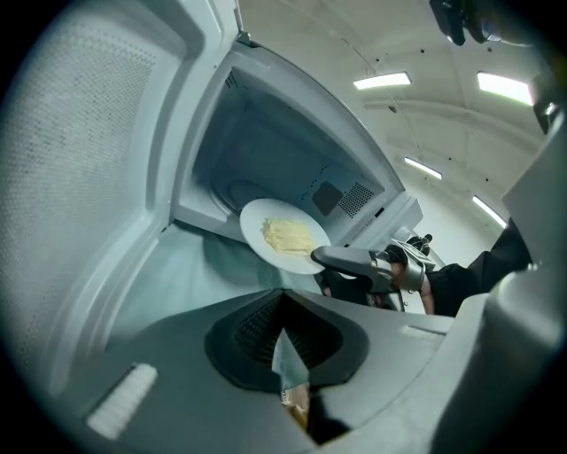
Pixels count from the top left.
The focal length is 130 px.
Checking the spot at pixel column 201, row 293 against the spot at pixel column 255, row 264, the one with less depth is the spot at pixel column 201, row 293.
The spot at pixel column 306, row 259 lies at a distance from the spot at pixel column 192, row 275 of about 150 millimetres.
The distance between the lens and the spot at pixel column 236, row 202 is 246 millimetres.
